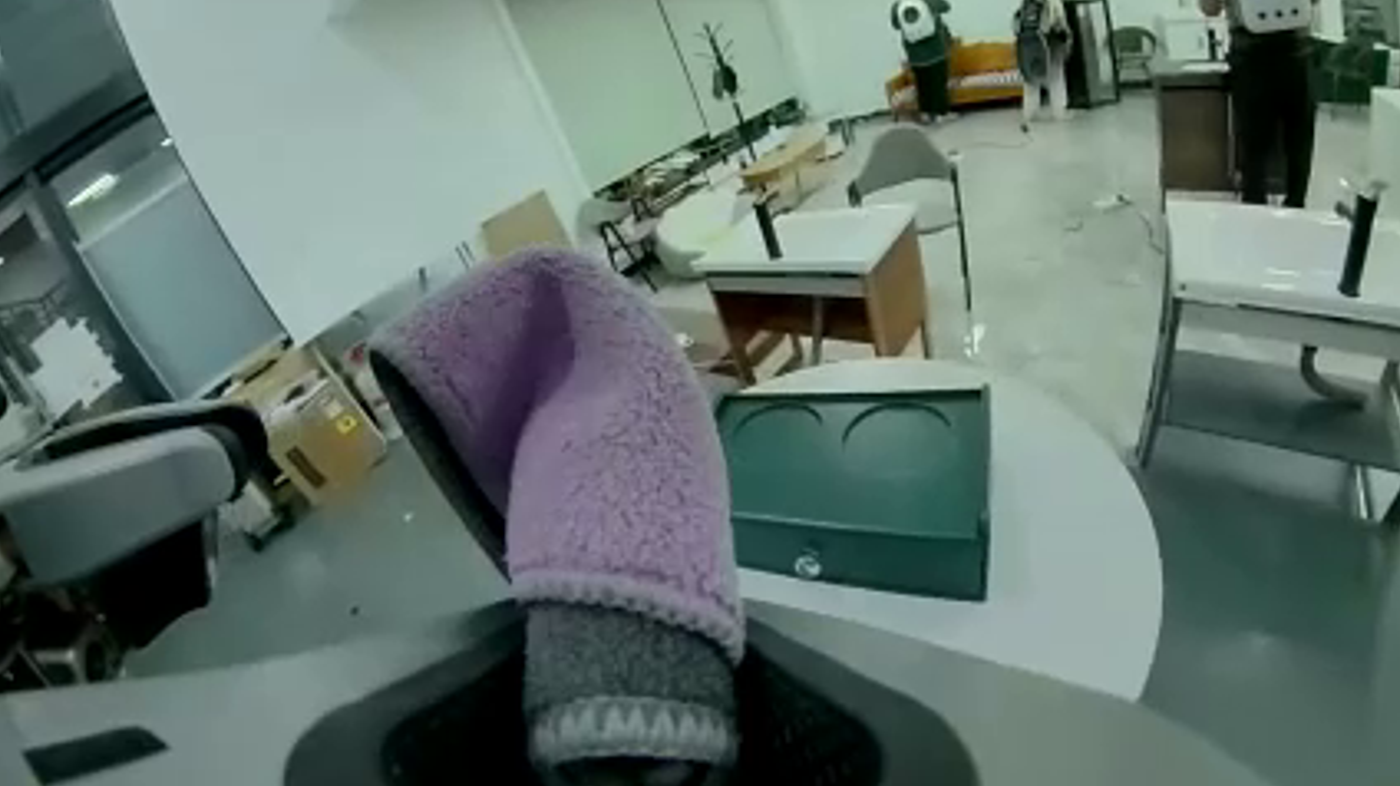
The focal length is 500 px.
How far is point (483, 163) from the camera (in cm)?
336.6
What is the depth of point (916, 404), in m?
0.374
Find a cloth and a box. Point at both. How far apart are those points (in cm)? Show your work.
Cloth: pixel (566, 444), depth ≈ 9.0 cm
Box: pixel (860, 477), depth ≈ 34.7 cm
Offset across the image ≈ 19.3 cm
Depth offset = 34.7 − 9.0 = 25.7 cm
Straight-line distance = √(offset across the image² + depth offset²) = √(19.3² + 25.7²) = 32.1 cm
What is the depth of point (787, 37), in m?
5.201
